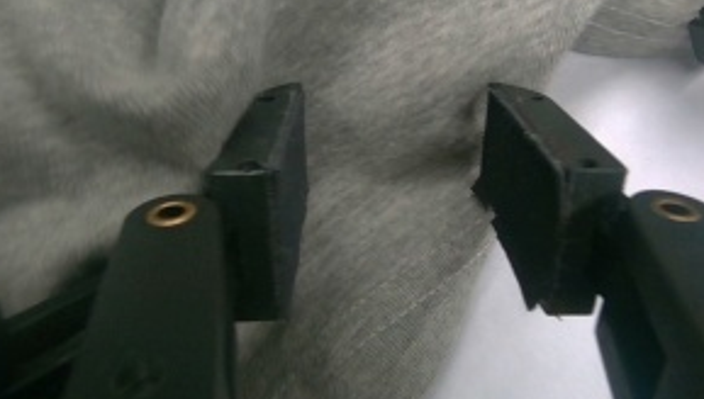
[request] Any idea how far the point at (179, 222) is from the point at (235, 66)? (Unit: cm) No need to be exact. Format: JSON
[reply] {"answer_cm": 4}
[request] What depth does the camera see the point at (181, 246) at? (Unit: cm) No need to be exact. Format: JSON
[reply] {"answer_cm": 7}
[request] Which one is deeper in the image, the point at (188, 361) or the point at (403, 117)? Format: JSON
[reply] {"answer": "point at (403, 117)"}
